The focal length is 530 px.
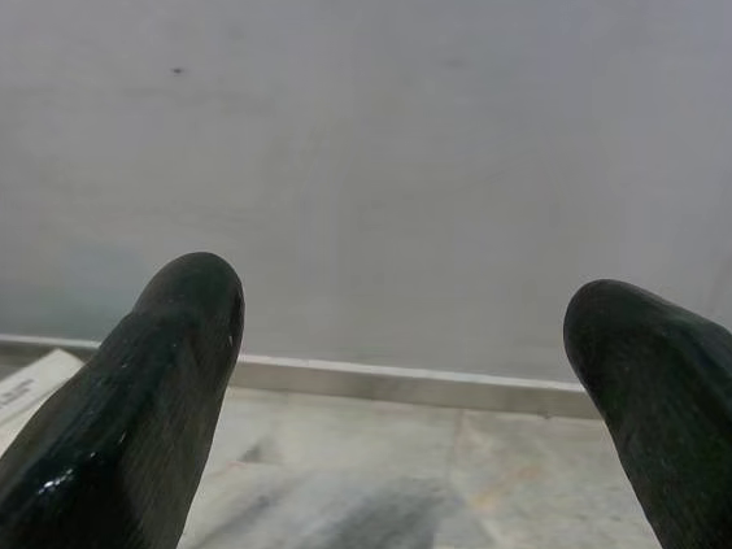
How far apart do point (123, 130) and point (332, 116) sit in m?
0.322

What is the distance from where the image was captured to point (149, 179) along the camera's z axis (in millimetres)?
834

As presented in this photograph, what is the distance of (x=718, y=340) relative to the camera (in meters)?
0.069

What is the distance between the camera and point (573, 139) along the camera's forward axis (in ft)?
2.413

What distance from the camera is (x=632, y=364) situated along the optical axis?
0.080 metres

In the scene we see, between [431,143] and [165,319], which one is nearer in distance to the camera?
[165,319]

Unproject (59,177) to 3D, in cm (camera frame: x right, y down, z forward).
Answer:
(-49.2, -15.6, 84.9)

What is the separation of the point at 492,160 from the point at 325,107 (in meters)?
0.255

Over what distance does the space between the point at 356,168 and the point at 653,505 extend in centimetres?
74.6

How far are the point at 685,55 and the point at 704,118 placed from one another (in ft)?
0.315

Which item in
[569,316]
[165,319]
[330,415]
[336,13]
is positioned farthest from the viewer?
[330,415]

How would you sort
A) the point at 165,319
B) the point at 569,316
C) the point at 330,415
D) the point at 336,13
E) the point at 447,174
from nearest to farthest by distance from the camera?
the point at 165,319 → the point at 569,316 → the point at 336,13 → the point at 447,174 → the point at 330,415

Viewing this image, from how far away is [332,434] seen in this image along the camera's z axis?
95.5cm

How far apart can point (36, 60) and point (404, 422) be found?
0.831m

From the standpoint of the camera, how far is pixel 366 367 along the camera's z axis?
100.0 centimetres

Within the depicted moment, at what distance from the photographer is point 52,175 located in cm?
84.8

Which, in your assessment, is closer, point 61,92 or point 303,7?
point 303,7

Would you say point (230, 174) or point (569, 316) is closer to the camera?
point (569, 316)

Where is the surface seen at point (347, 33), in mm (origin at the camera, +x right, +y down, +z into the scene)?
(-25, -327, 707)

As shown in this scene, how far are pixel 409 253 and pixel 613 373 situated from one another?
0.774 metres

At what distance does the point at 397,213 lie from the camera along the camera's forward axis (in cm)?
82.4

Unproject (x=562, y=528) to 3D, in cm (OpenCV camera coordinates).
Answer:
(30.8, 39.9, 82.9)

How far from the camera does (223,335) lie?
0.289ft
